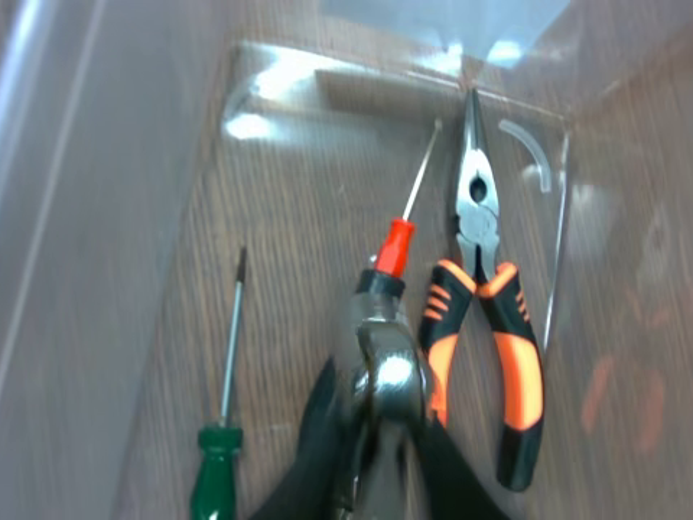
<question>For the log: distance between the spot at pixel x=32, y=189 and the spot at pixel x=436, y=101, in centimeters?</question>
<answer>17 centimeters</answer>
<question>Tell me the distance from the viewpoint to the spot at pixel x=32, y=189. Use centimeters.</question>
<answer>19 centimeters</answer>
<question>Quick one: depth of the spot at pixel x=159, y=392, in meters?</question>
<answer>0.19 meters</answer>
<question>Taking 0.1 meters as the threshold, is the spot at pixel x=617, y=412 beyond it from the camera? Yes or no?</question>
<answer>yes</answer>
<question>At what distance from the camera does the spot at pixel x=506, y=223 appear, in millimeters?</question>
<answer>212 millimeters</answer>
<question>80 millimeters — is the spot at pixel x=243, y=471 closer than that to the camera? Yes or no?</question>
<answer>no</answer>
